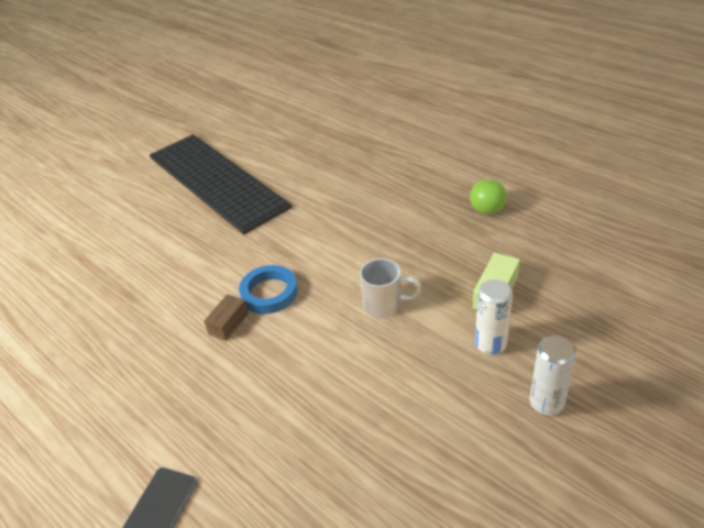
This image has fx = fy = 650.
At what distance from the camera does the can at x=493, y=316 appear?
The camera is 3.4 feet from the can at x=493, y=316.

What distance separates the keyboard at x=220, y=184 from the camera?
About 5.0 feet from the camera.

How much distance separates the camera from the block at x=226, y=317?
3.9 feet from the camera.

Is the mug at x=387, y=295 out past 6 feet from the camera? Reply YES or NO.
NO.

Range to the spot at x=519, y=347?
The spot at x=519, y=347 sits about 3.7 feet away.

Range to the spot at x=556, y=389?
The camera is 3.2 feet from the spot at x=556, y=389.

